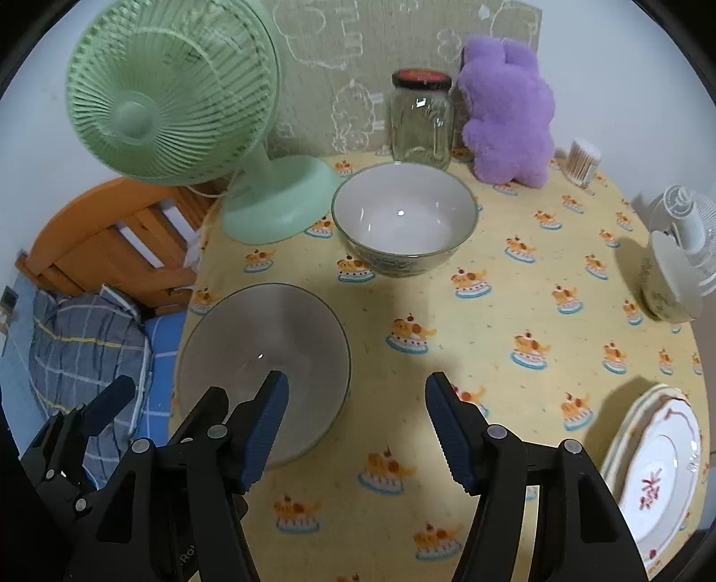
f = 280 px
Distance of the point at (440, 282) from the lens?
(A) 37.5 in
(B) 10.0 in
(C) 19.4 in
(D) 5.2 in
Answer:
(B)
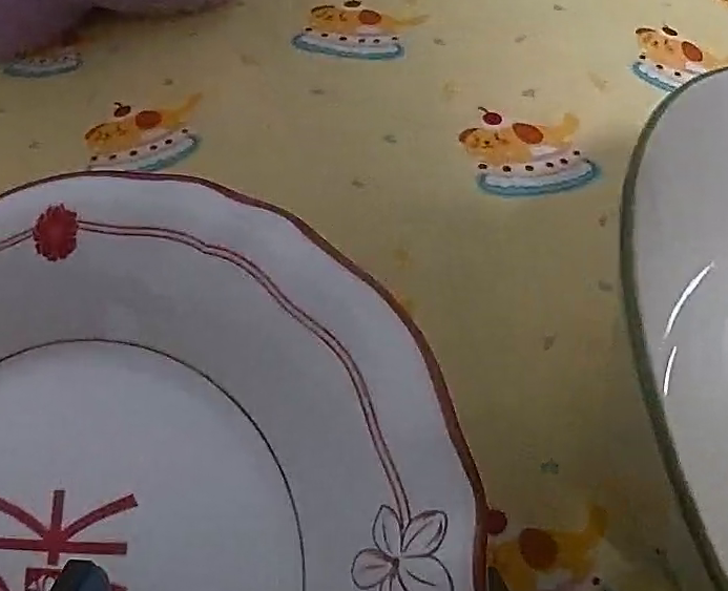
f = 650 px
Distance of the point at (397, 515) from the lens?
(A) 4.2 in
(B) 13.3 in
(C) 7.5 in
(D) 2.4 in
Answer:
(A)
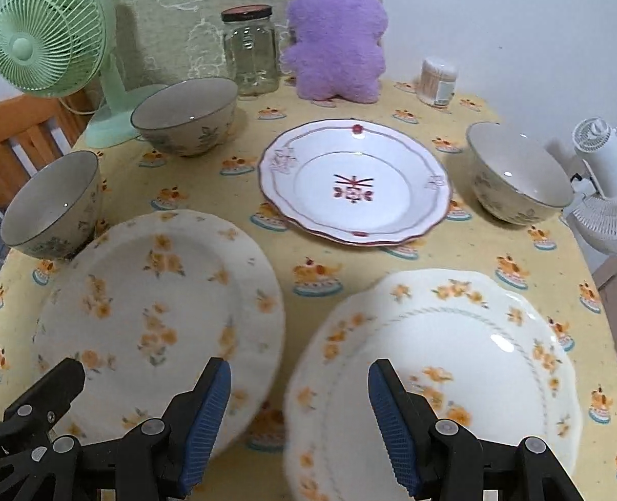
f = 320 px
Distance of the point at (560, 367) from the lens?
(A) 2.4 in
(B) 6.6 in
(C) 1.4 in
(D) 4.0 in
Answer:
(B)
